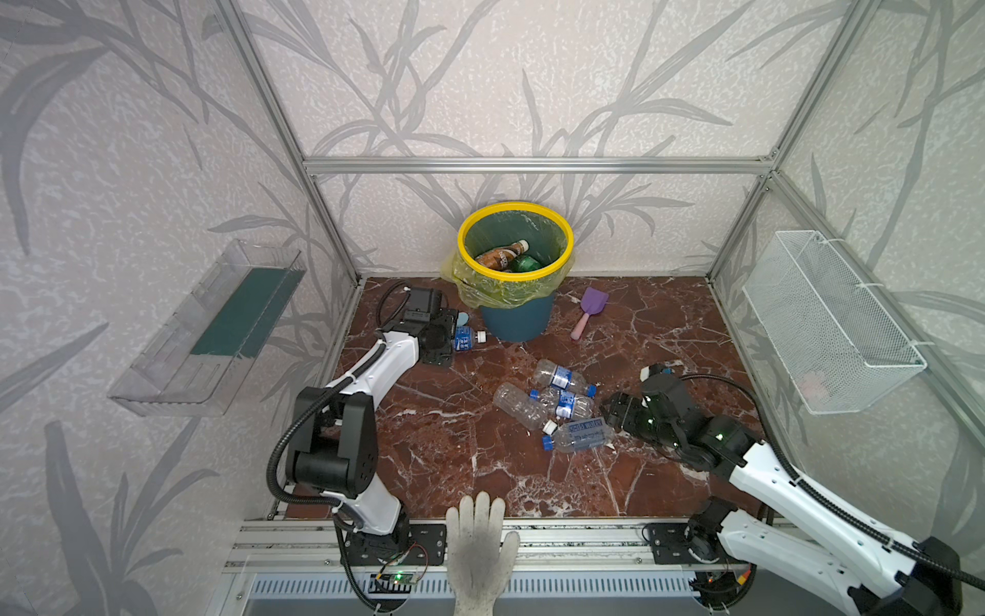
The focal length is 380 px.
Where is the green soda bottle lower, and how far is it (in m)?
(519, 264), 1.024 m
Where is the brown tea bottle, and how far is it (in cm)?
(495, 260), 97.8 cm
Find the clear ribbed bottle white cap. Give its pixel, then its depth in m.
(532, 412), 0.877 m
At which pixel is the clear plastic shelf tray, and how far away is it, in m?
(197, 363), 0.645 m
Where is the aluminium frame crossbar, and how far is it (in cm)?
(315, 166), 96.0 cm
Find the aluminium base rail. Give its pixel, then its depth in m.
(419, 545), 0.743 m
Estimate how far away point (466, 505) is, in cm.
80.0
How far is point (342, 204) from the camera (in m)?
1.074
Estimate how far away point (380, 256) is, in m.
1.227
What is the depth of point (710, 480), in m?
0.841
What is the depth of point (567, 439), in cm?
84.6
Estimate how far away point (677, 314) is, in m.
1.147
